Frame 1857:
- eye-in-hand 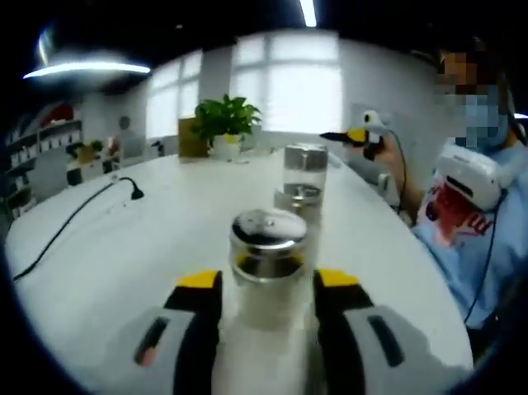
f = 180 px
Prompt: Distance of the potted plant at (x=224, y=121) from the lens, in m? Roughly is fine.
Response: 0.8 m

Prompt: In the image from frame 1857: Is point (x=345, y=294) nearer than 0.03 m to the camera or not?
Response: no

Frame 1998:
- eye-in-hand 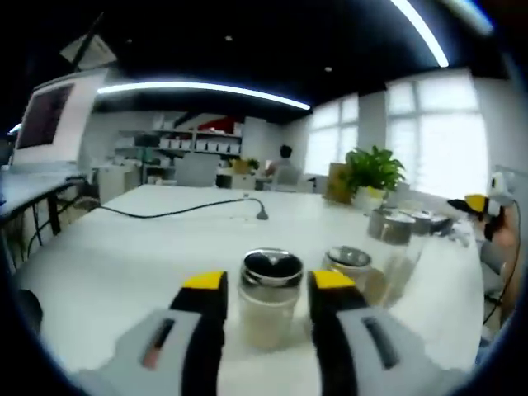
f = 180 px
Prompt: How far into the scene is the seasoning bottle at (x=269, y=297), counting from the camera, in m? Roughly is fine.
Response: 0.1 m

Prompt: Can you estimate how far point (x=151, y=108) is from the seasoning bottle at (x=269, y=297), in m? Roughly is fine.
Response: 5.6 m

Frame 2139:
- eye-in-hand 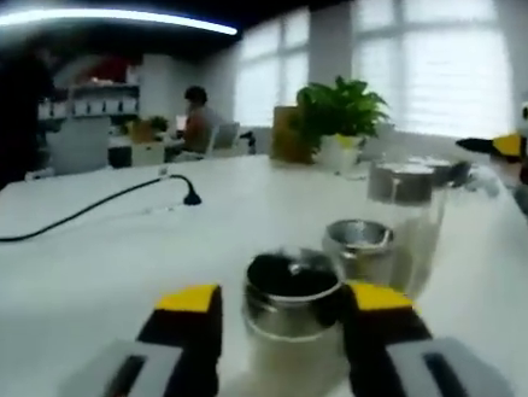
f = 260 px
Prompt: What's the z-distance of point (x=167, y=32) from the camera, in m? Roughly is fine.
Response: 3.8 m

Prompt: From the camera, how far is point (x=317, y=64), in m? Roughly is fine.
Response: 2.8 m

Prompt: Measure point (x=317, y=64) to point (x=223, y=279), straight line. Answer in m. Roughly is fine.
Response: 3.1 m

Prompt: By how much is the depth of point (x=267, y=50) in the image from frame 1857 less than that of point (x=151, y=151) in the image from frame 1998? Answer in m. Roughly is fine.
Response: 1.0 m

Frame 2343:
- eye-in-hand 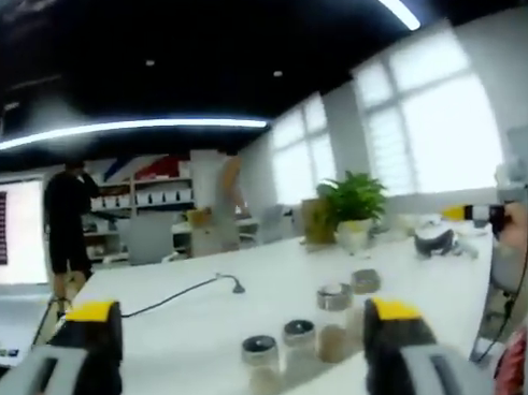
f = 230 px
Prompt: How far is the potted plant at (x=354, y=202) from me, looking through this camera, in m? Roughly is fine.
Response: 1.0 m

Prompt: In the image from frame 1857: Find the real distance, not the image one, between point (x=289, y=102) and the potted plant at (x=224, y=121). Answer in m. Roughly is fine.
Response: 1.7 m

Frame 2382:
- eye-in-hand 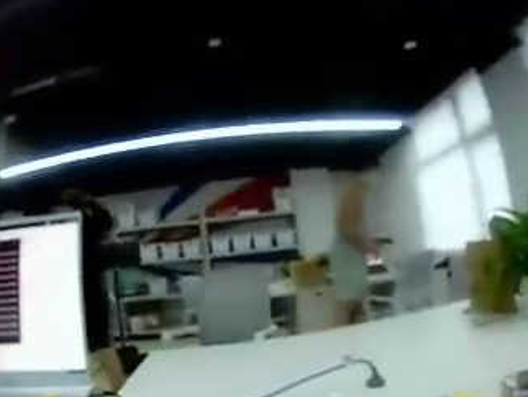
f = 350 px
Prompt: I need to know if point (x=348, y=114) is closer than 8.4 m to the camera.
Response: yes

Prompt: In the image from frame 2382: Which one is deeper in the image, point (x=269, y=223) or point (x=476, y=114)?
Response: point (x=269, y=223)

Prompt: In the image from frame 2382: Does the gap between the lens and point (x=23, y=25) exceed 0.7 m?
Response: yes

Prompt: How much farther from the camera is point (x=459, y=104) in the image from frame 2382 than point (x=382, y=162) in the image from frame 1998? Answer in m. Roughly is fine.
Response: 2.4 m

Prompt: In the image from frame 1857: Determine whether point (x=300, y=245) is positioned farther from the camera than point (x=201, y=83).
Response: no

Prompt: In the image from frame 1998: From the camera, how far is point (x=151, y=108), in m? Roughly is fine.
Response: 3.7 m

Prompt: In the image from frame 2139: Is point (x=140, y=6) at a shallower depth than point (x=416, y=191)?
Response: no

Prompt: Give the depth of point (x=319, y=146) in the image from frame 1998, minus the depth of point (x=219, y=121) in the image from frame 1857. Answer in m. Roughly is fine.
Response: 3.0 m

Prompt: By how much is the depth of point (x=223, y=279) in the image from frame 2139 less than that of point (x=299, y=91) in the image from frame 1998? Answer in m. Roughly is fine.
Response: 3.1 m

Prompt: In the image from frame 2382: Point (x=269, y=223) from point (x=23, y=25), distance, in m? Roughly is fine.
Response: 4.4 m

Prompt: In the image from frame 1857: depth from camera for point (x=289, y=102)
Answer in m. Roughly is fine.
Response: 2.2 m

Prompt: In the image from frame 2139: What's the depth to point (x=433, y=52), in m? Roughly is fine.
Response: 1.7 m

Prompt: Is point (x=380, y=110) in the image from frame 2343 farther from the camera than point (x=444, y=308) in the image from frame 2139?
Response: yes

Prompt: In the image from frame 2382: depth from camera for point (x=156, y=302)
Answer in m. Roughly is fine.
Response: 5.0 m

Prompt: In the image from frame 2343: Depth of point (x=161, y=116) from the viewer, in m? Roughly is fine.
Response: 3.4 m

